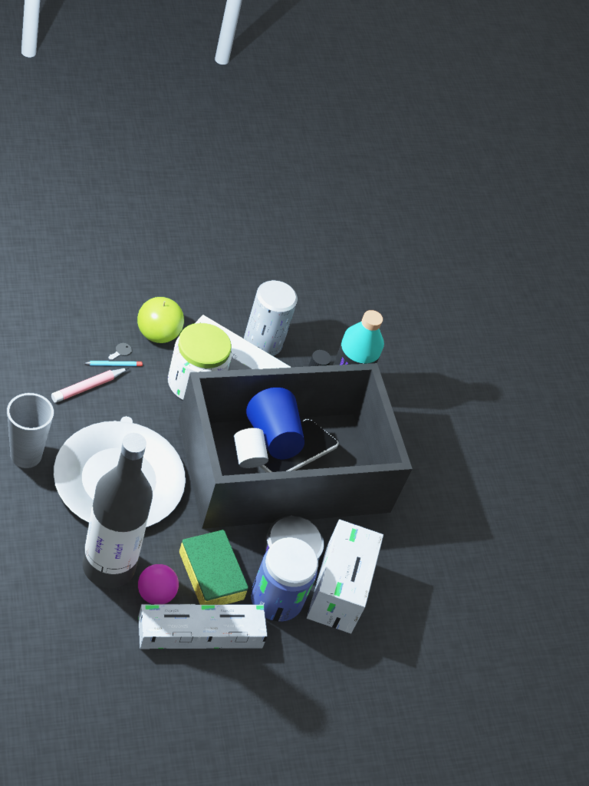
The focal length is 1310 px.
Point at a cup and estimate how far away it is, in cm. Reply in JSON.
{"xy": [28, 428], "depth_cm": 185.1}
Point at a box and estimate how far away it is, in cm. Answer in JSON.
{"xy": [202, 626], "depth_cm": 180.3}
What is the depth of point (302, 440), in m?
1.966
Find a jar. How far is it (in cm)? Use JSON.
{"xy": [198, 354], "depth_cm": 200.9}
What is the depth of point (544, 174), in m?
2.621
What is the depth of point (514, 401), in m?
2.230
